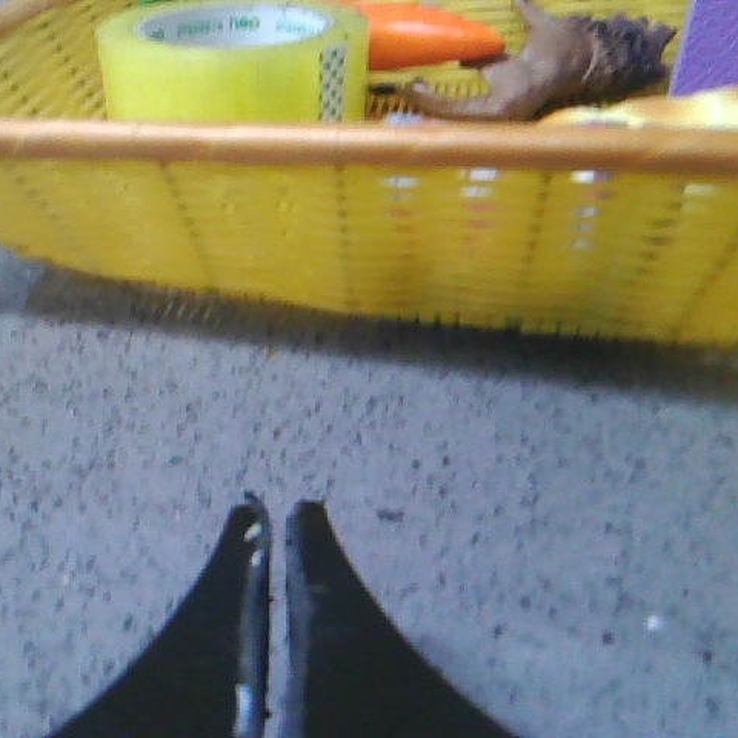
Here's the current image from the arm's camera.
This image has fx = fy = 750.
Moving from the orange carrot to the tape, does the horizontal pixel coordinate increase? No.
Rotate this picture by 180°. Which side is the orange carrot on relative to the tape, left or right? Left.
If I tell the robot to shift its gripper leftward in the camera frame, will that help it reach the purple block located at x=717, y=42? No.
If you faced the camera, which of your ears, right or left, would be nearer to the yellow basket located at x=591, y=231? Left.
